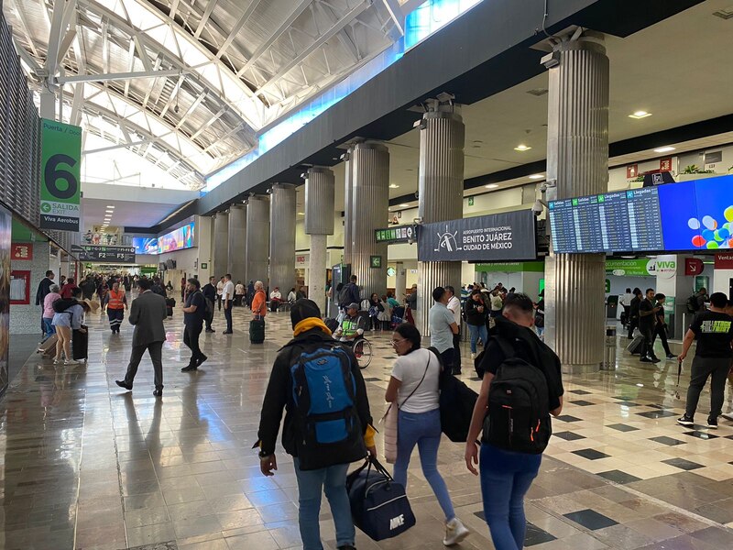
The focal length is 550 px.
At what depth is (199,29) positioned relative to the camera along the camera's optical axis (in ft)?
76.5

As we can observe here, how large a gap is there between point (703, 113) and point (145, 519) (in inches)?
649

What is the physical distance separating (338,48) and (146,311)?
14.5m

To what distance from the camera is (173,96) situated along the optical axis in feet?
98.3

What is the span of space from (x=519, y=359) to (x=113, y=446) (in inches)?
170

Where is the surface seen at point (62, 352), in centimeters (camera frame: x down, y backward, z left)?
(148, -1057, 581)

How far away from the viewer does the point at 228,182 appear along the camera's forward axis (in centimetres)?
3294

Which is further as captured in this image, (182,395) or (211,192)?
(211,192)

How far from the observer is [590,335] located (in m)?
9.73

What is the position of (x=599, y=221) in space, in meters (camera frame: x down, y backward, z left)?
(-0.89, -9.16, -3.86)

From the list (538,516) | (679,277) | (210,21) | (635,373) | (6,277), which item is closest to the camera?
(538,516)

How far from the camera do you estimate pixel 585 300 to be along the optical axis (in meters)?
9.65

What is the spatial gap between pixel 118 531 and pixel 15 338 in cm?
1268

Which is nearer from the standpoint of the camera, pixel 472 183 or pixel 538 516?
pixel 538 516

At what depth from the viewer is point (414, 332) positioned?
3.40 meters

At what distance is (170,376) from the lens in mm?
9094

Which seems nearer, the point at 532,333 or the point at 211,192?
the point at 532,333

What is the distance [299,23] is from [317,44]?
6.50 ft

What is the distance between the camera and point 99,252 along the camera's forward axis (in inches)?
1666

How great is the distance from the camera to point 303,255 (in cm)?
3903

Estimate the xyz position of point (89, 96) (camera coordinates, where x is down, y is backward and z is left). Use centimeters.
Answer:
(-1239, -3844, 1927)

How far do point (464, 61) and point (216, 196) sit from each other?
87.2 ft

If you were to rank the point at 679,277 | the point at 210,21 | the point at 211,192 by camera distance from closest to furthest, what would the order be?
the point at 679,277
the point at 210,21
the point at 211,192
